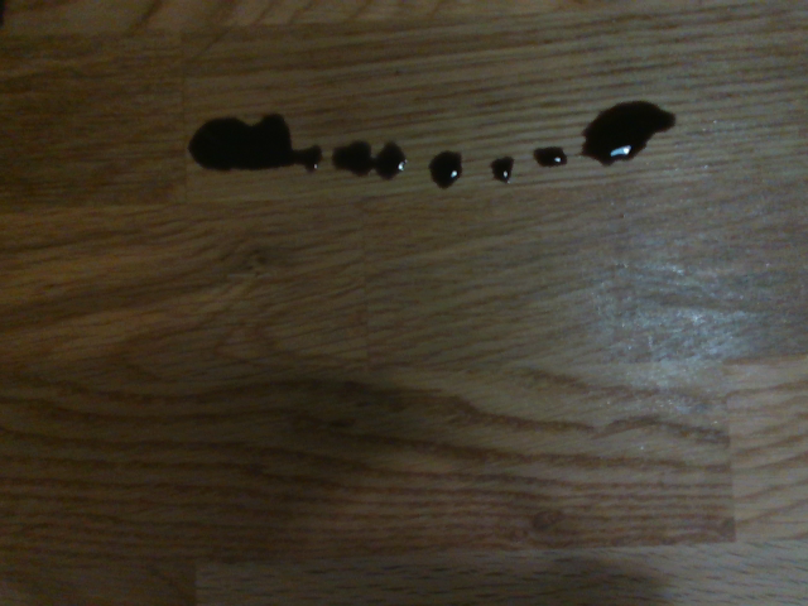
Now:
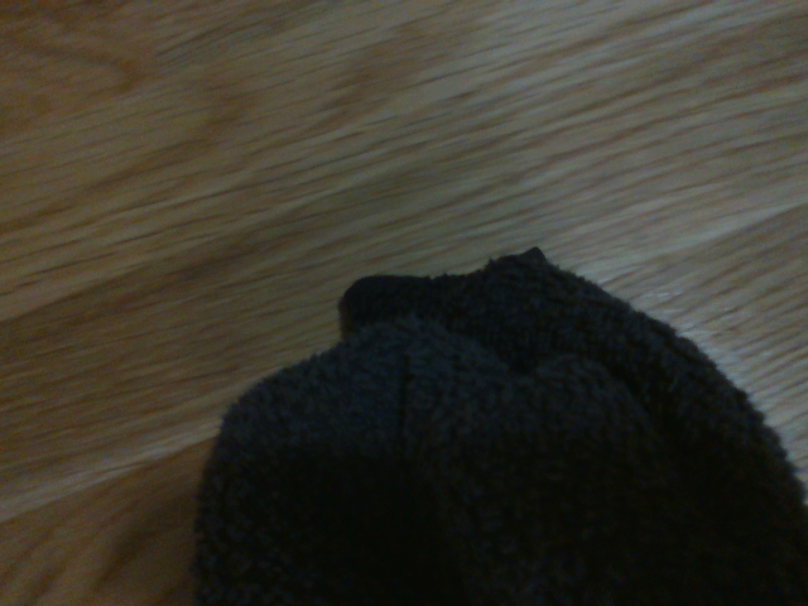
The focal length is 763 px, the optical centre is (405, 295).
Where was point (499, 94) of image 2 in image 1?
out of view
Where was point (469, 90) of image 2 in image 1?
out of view
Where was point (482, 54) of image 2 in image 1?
out of view
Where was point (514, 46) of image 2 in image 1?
out of view
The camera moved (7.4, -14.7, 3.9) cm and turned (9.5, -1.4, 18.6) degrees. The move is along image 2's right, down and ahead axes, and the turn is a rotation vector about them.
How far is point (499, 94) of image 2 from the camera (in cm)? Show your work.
In image 1: out of view, so can't triangulate
Depth ≈ 20.1 cm
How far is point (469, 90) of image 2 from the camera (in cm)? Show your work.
In image 1: out of view, so can't triangulate
Depth ≈ 20.2 cm
